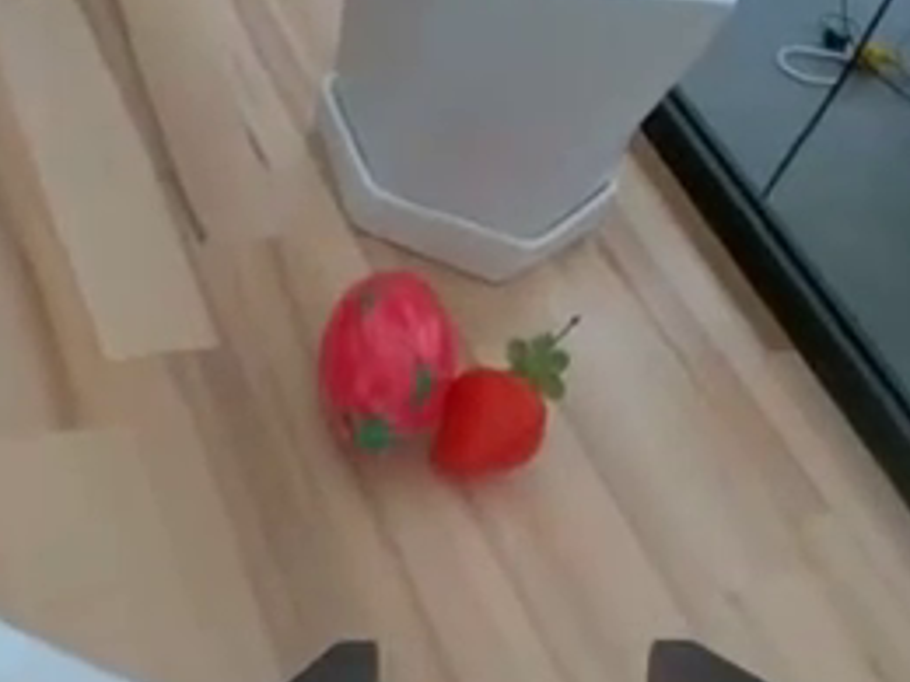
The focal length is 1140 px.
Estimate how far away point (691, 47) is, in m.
0.388
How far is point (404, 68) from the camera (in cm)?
41.0
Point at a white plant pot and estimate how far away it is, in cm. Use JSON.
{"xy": [512, 61], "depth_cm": 38.1}
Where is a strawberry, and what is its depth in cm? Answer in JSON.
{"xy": [495, 400], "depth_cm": 38.9}
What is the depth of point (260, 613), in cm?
35.2
